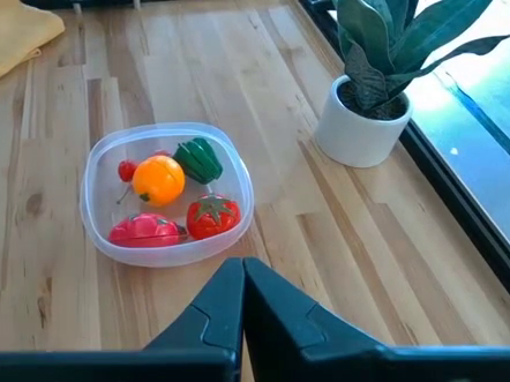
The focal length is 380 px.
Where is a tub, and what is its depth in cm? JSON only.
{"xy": [109, 210], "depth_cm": 42.9}
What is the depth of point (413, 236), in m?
0.43
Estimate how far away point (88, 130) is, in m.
0.50
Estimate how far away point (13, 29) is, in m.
0.59
